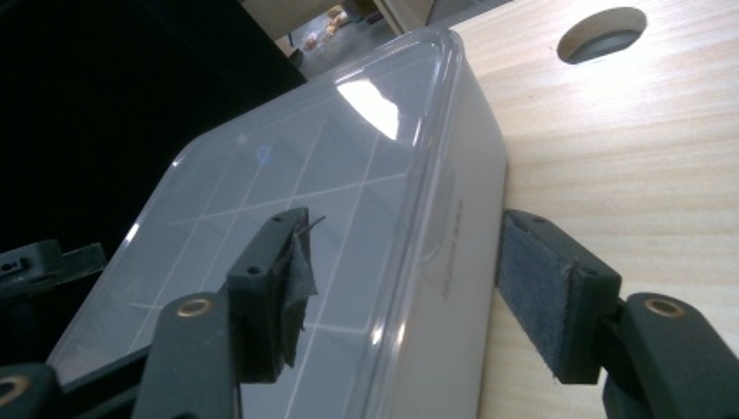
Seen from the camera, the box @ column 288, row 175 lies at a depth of twenty-eight centimetres.
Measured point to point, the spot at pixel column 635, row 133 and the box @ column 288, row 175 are twenty-one centimetres apart.
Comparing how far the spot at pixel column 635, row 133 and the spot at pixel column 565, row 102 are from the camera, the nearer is the spot at pixel column 635, row 133.
